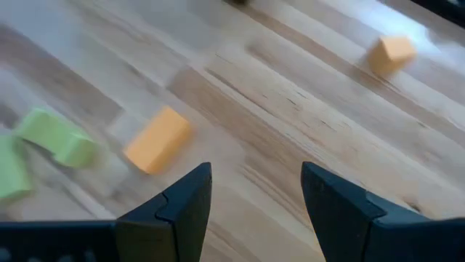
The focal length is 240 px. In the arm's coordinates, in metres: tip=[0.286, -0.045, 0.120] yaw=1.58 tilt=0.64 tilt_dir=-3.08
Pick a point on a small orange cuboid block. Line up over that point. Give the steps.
Small orange cuboid block: at (393, 52)
Spot straight below the gripper: (253, 187)
Error right in the picture ≈ 0.148 m
Error up in the picture ≈ 0.137 m
Picture right, in the arm's axes = (cos(yaw), sin(yaw)) = (cos(1.58), sin(1.58)) = (-0.009, 1.000)
Picture up, in the arm's axes = (-sin(yaw), cos(yaw)) = (-1.000, -0.009)
Move = error right × picture right + error up × picture up = 0.148 × (-0.009, 1.000) + 0.137 × (-1.000, -0.009) = (-0.138, 0.147) m
Target = tip + move = (0.286, -0.045) + (-0.138, 0.147) = (0.148, 0.102) m
Distance to move = √((-0.138)² + 0.147²) = 0.202 m
Lined up to begin with (within 0.02 m)? 0.202 ≥ 0.02, so no
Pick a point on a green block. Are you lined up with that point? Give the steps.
Green block: at (44, 128)
Spot straight below the gripper: (253, 187)
Error right in the picture ≈ -0.204 m
Error up in the picture ≈ 0.055 m
Picture right, in the arm's axes = (cos(yaw), sin(yaw)) = (cos(1.58), sin(1.58)) = (-0.009, 1.000)
Picture up, in the arm's axes = (-sin(yaw), cos(yaw)) = (-1.000, -0.009)
Move = error right × picture right + error up × picture up = -0.204 × (-0.009, 1.000) + 0.055 × (-1.000, -0.009) = (-0.053, -0.204) m
Target = tip + move = (0.286, -0.045) + (-0.053, -0.204) = (0.233, -0.249) m
Distance to move = √((-0.053)² + (-0.204)²) = 0.211 m
Lined up (within 0.02 m)? 0.211 ≥ 0.02, so no
